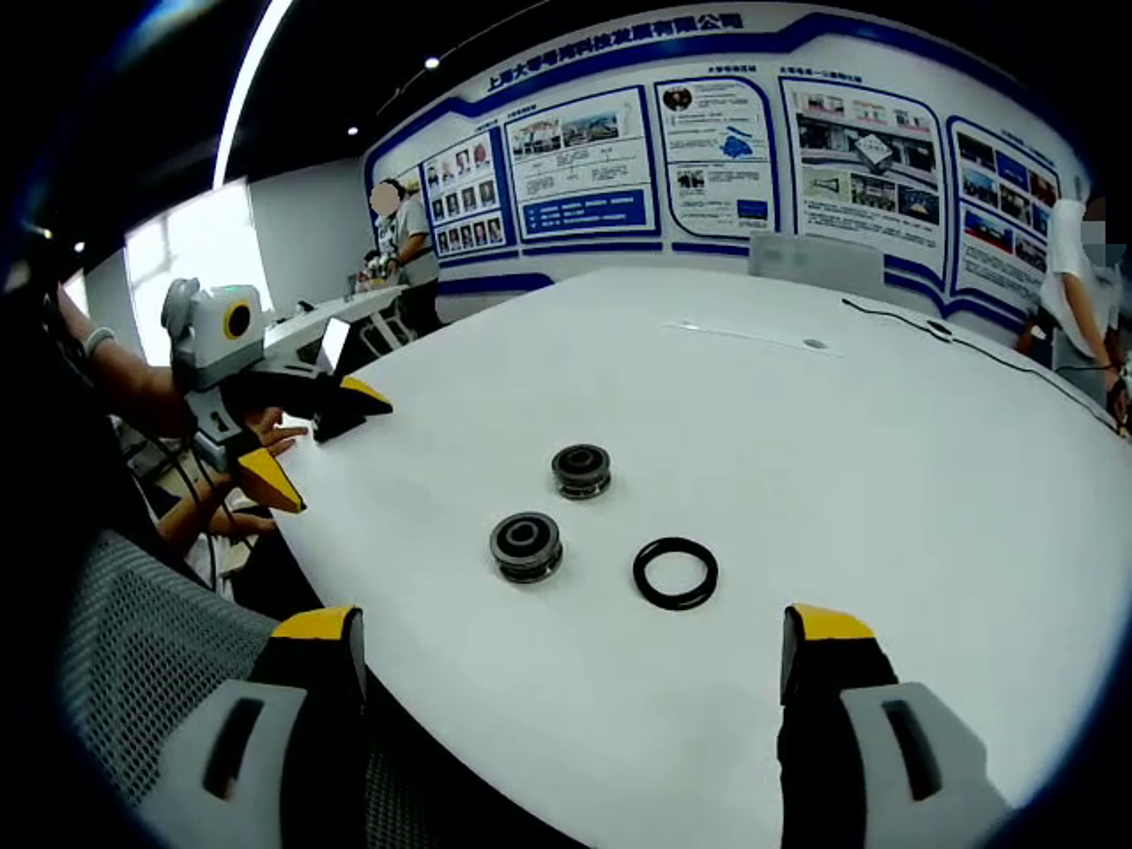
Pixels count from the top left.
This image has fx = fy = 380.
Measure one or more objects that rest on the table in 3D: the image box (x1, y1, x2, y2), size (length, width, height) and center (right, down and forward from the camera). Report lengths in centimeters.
dark metal pulley wheel: [490, 513, 562, 584], [3.9, 3.6, 2.1], [-2.2, 7.3, 21.0] cm

